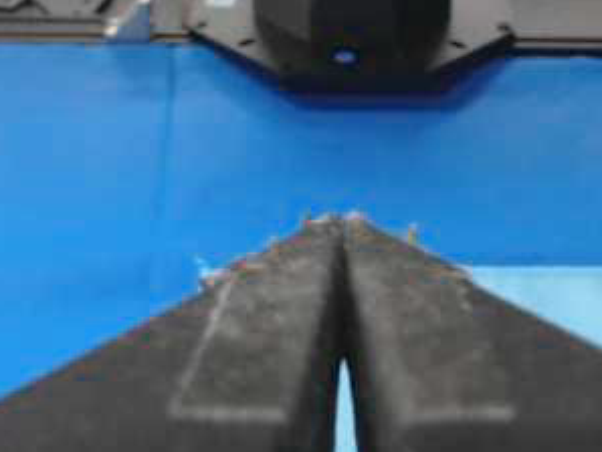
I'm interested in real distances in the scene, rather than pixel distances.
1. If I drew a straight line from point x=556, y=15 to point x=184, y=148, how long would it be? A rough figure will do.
29 centimeters
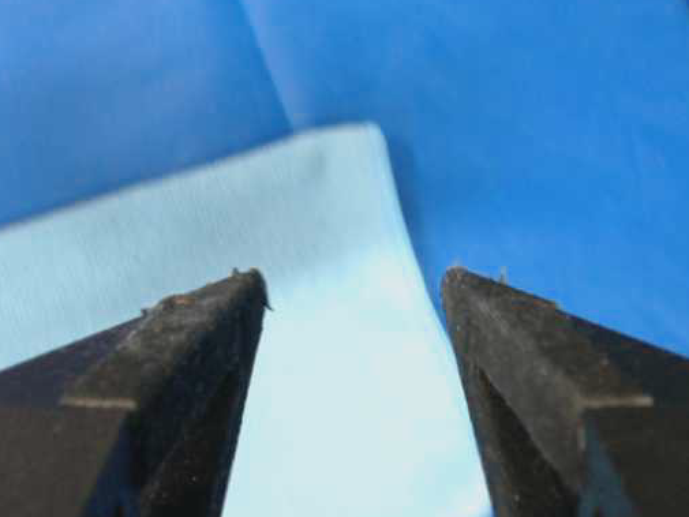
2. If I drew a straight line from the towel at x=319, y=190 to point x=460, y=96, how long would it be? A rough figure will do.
7 centimeters
